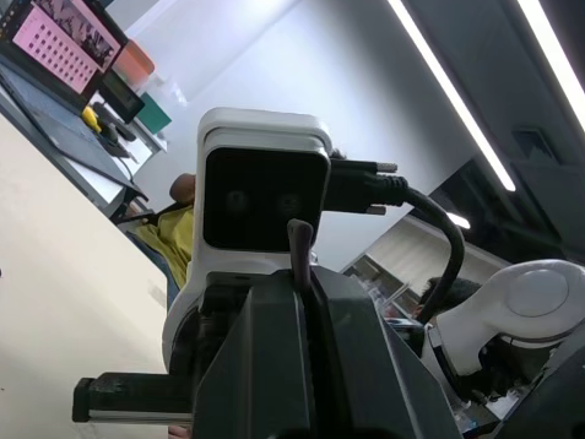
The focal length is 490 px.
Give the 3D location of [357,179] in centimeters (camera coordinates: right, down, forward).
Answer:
(2.2, -1.4, 16.9)

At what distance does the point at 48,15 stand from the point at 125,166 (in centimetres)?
39.3

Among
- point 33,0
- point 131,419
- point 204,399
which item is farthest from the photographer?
point 33,0

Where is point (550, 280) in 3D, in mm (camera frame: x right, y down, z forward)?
(157, 37, 300)

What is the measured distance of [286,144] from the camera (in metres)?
0.157

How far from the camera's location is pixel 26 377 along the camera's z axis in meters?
0.264

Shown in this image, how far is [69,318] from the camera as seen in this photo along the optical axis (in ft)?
1.173

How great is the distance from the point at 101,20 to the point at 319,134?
106.9 cm

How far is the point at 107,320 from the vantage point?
41.0 cm

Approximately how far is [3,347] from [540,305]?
318mm

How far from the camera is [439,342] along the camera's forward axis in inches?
12.97

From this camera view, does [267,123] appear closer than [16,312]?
Yes

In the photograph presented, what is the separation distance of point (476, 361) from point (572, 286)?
7.3 cm

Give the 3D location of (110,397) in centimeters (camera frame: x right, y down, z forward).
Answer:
(-5.8, 5.7, 14.8)

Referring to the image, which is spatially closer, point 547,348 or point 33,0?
point 547,348

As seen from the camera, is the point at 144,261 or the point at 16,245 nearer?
the point at 16,245

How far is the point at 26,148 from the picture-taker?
57.2cm

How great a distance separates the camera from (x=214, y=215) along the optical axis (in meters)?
0.168

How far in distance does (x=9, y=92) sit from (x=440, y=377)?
34.13 inches

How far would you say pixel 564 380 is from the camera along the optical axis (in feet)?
0.794

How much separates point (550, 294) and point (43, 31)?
100.0cm

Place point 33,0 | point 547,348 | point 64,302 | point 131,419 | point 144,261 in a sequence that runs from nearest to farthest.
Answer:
point 131,419 → point 547,348 → point 64,302 → point 144,261 → point 33,0

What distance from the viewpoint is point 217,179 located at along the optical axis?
16.0 centimetres
